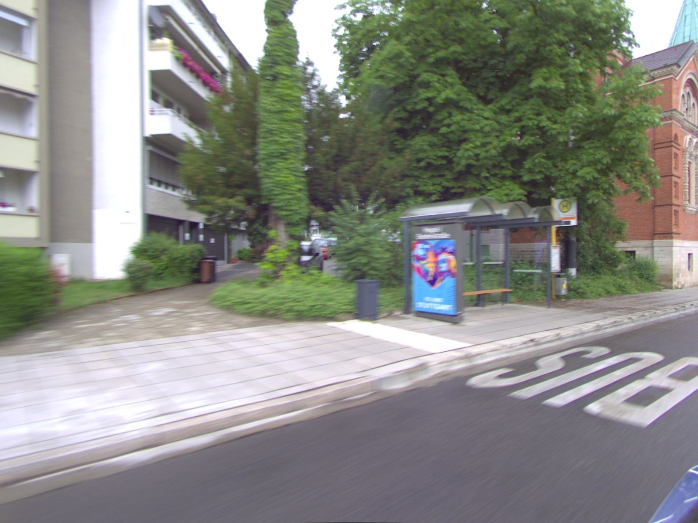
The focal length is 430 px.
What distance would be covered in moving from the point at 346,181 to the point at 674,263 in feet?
63.1

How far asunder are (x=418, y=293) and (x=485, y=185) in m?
6.90

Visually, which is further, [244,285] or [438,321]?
[244,285]

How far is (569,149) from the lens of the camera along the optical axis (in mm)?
14517

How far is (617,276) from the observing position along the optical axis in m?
18.6

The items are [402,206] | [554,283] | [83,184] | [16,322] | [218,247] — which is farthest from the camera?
[218,247]

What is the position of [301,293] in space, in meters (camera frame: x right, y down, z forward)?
(-1.08, 0.69, 9.79)

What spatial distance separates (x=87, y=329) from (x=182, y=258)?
30.2 ft

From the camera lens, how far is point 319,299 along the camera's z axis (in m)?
9.69

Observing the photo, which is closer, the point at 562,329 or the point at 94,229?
the point at 562,329

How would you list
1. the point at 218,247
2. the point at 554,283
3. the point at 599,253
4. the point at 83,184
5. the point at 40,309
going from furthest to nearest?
1. the point at 218,247
2. the point at 599,253
3. the point at 83,184
4. the point at 554,283
5. the point at 40,309

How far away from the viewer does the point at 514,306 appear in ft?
40.1

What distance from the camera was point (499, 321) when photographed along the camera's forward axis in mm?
9392

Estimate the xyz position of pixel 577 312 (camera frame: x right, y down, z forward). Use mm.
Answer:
(5982, 1279, 11280)

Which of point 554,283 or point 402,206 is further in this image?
point 554,283

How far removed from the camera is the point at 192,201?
1386 cm

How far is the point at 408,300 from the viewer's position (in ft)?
34.4

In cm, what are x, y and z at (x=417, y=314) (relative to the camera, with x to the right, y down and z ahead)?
(162, 121, 1025)

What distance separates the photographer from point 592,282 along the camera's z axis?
1672cm

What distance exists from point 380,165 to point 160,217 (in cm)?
1249

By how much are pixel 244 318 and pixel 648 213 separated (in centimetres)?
2340

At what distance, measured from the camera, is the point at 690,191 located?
23702 mm

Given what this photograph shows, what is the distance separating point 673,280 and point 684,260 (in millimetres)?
1559
